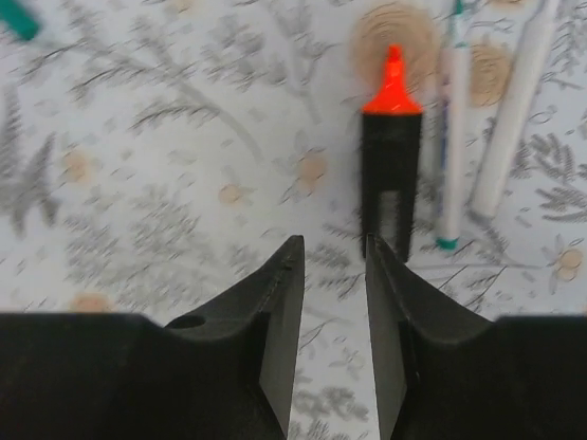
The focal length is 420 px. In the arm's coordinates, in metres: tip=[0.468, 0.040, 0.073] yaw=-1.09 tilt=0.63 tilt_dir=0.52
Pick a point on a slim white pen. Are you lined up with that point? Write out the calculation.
Slim white pen: pixel (539, 30)
Spot straight below the gripper: (339, 201)
Error right in the picture ≈ 0.085 m
Error up in the picture ≈ 0.079 m
Picture right, in the arm's axes = (cos(yaw), sin(yaw)) = (cos(-1.09), sin(-1.09)) = (0.462, -0.887)
Picture up, in the arm's axes = (-sin(yaw), cos(yaw)) = (0.887, 0.462)
Move = error right × picture right + error up × picture up = 0.085 × (0.462, -0.887) + 0.079 × (0.887, 0.462) = (0.109, -0.039) m
Target = tip + move = (0.468, 0.040) + (0.109, -0.039) = (0.577, 0.001) m
Length of the move = √(0.109² + (-0.039)²) = 0.116 m
Lined up (within 0.02 m)? 0.116 ≥ 0.02, so no
